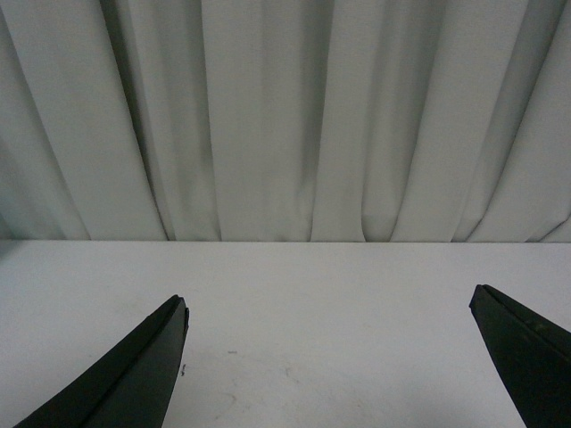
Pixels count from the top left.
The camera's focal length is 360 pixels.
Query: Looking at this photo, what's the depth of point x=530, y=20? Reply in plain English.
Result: In camera coordinates, point x=530, y=20 has a depth of 388 mm.
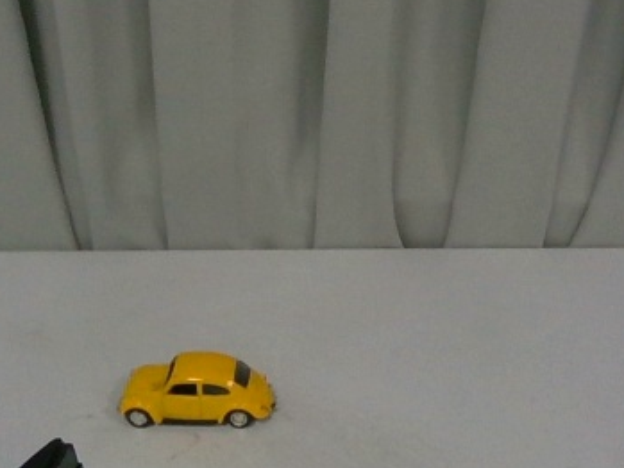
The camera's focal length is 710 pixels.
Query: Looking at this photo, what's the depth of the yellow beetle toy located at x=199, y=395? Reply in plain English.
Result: In camera coordinates, the yellow beetle toy located at x=199, y=395 has a depth of 449 mm.
